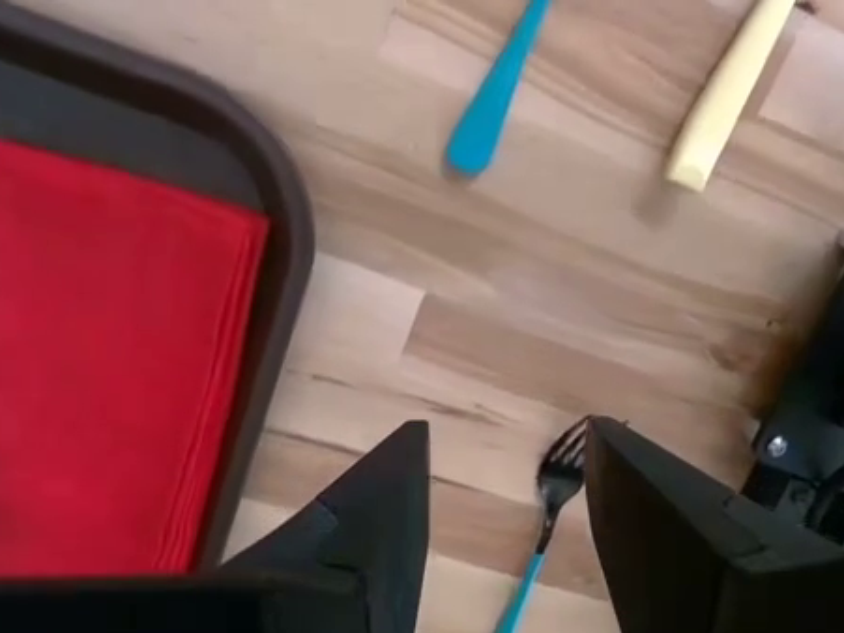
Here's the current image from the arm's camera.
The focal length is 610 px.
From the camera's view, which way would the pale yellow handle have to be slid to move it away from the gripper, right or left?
right
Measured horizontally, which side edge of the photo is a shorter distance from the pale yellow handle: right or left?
right
